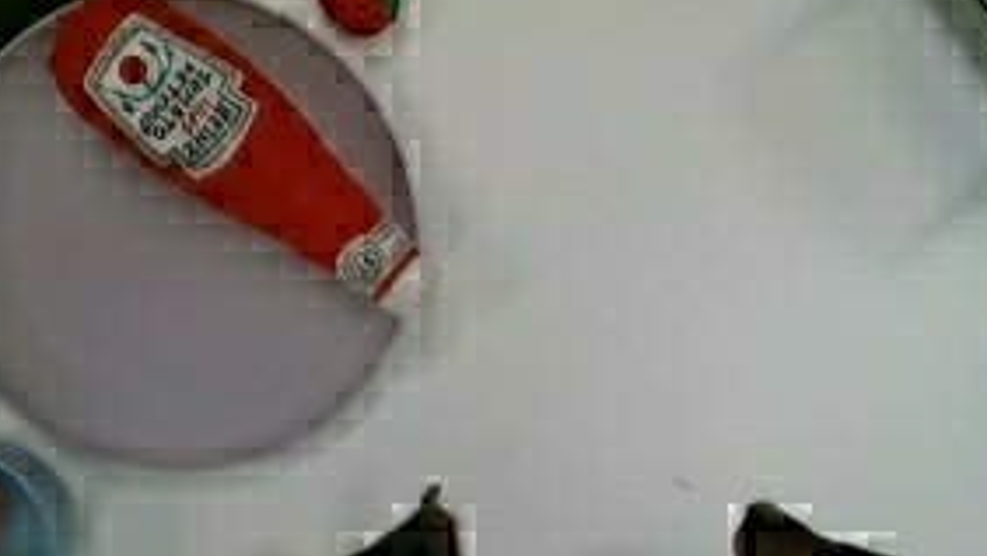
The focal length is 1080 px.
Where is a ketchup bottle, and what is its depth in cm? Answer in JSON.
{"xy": [159, 85], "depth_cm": 53.9}
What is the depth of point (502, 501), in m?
0.595
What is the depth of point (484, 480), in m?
0.595
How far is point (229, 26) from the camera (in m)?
0.563
